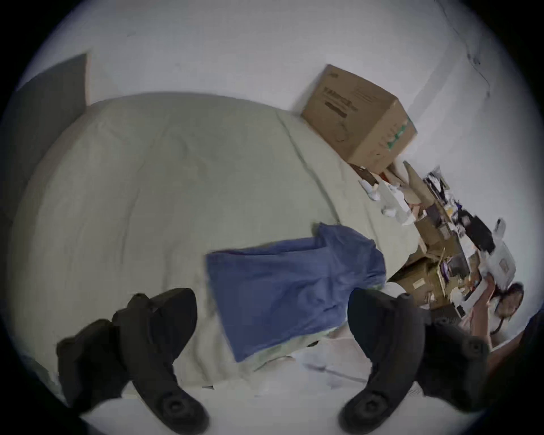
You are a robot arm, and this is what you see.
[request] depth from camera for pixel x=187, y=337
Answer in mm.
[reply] That's 66 mm.
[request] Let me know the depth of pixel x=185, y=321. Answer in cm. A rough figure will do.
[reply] 7 cm or so.
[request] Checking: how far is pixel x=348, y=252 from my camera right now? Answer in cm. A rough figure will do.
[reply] The depth is 37 cm.
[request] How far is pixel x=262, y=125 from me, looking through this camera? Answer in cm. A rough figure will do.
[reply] Maybe 67 cm.
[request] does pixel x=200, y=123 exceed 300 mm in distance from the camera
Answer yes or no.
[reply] Yes.
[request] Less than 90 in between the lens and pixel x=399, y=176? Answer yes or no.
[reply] Yes.
